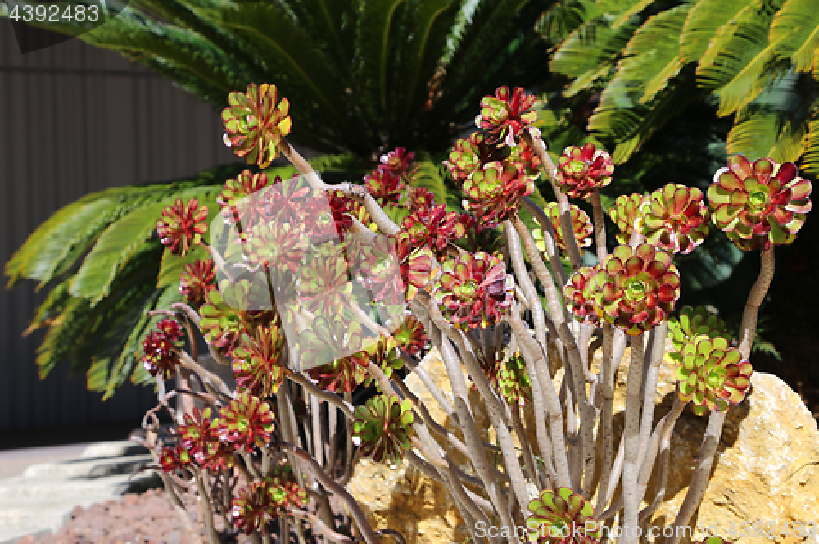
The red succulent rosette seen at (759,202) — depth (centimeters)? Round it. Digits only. 129
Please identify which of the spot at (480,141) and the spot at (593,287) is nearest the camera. spot at (593,287)
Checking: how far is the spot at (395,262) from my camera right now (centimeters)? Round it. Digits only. 137
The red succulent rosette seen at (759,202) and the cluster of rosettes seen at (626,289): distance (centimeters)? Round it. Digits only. 25
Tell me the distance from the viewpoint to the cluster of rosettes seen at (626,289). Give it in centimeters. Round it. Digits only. 124
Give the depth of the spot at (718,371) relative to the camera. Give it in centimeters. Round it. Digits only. 141
